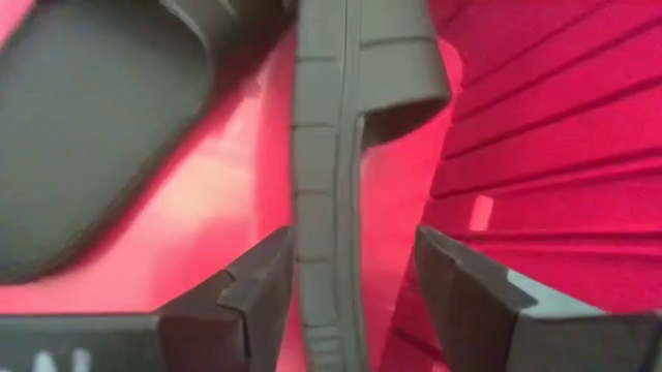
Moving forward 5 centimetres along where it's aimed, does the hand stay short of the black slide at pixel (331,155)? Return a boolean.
False

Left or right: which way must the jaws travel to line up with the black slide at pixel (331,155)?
Left

